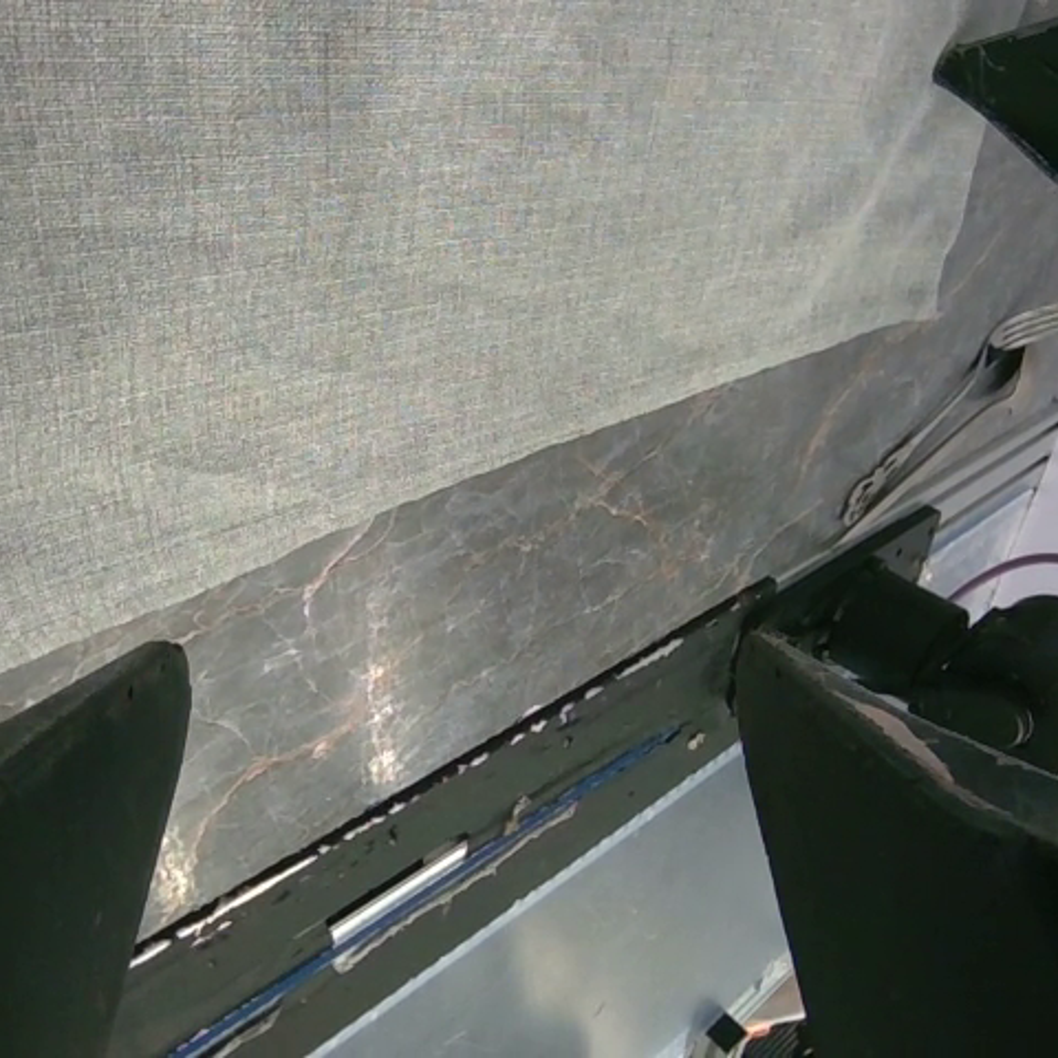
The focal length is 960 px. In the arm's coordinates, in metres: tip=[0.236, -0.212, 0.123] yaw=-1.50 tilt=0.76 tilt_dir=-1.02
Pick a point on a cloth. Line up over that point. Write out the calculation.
Cloth: pixel (42, 296)
Spot straight below the gripper: (143, 414)
Error right in the image ≈ -0.017 m
Error up in the image ≈ 0.032 m
Image right, in the arm's axes = (cos(yaw), sin(yaw)) = (cos(-1.50), sin(-1.50)) = (0.071, -0.997)
Image up, in the arm's axes = (-sin(yaw), cos(yaw)) = (0.997, 0.071)
Move = error right × image right + error up × image up = -0.017 × (0.071, -0.997) + 0.032 × (0.997, 0.071) = (0.031, 0.019) m
New position = tip + move = (0.236, -0.212) + (0.031, 0.019) = (0.267, -0.193) m
Length of the move = √(0.031² + 0.019²) = 0.036 m
Lined up before moving (within 0.02 m)? 0.036 ≥ 0.02, so no
